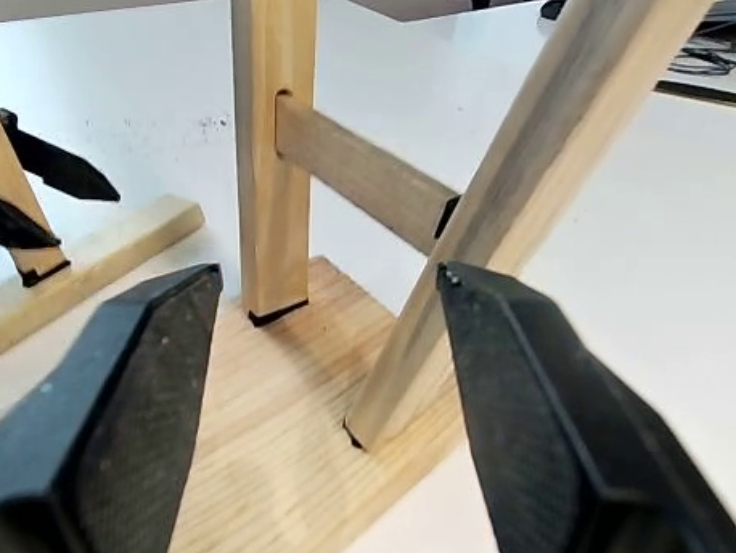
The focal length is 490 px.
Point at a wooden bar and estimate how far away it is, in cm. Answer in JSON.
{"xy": [384, 187], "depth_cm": 18.0}
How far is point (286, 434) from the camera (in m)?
0.217
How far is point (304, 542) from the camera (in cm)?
18.8
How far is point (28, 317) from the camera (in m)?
0.278
